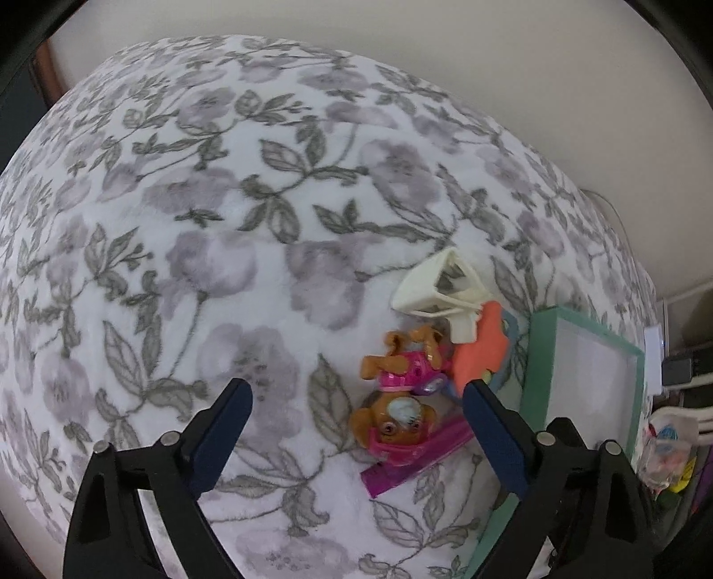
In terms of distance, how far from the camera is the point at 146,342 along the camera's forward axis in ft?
0.451

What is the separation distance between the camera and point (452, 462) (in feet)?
0.518

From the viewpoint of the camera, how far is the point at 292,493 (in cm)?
13.5

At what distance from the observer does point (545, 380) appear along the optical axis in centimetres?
15.7

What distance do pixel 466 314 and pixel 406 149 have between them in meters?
0.157

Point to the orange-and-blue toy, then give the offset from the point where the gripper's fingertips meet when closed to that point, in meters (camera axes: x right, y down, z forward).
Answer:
(481, 356), offset (0.080, -0.003, 0.027)

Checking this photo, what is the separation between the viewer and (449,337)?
0.585 ft

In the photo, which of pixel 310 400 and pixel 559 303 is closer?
pixel 310 400

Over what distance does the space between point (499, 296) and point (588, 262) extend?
0.176 metres

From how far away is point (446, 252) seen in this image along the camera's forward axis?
0.441ft

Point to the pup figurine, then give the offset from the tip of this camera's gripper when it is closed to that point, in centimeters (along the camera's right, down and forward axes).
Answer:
[397,397], offset (2.2, 1.3, 0.7)

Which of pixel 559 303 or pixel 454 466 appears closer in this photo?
pixel 454 466

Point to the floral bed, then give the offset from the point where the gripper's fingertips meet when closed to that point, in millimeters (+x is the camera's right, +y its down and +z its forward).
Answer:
(223, 223), offset (-88, -91, 33)

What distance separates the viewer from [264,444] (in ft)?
0.459

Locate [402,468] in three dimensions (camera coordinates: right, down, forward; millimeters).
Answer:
(28, 97, 141)

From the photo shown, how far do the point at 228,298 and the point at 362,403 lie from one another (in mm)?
103

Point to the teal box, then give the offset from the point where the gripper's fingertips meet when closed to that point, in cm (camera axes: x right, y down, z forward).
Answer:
(539, 356), offset (14.1, 0.4, 4.1)

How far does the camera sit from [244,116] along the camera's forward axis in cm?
19.2

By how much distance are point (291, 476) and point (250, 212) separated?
172 mm

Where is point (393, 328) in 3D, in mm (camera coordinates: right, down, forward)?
(24, 14, 172)

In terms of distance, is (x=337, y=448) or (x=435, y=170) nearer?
(x=337, y=448)
